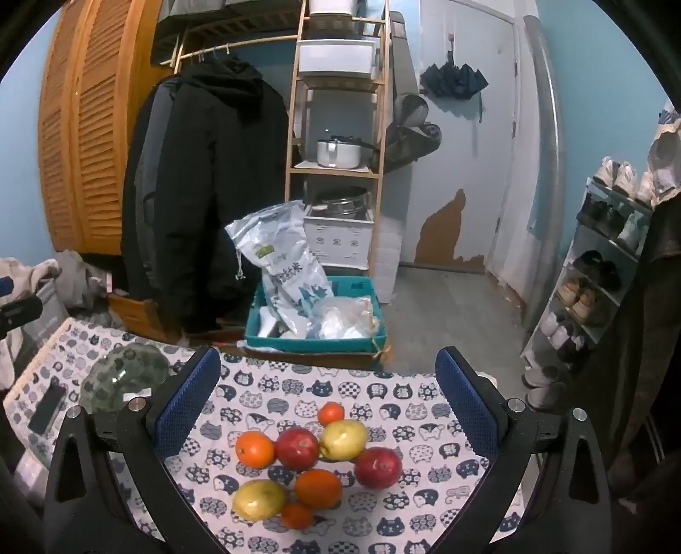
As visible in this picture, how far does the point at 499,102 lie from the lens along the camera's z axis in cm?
113.5

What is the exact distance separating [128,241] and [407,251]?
1.58 metres

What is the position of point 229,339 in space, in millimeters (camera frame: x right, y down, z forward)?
(-371, 238, 910)

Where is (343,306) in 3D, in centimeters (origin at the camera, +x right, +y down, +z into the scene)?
(3.6, 7.6, 65.2)

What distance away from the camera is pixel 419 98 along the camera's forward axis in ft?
2.24

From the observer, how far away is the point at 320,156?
2.635 ft

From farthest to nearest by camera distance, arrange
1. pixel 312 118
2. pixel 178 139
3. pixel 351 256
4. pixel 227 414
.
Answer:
pixel 312 118, pixel 351 256, pixel 178 139, pixel 227 414

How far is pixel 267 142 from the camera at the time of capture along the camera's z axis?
0.77 meters

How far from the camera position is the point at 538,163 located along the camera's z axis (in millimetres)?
1119

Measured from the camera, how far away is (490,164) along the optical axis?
136.1 centimetres

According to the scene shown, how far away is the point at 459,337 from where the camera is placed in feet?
3.77

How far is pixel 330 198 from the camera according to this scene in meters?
0.91

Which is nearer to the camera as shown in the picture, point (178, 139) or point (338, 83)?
point (178, 139)

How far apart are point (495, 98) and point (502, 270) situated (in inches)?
46.38

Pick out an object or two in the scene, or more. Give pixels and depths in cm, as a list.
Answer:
- yellow pear (343, 439): 33.5 cm

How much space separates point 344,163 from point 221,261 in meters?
0.48

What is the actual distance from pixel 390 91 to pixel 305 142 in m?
0.41

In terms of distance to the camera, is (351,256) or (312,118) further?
(312,118)
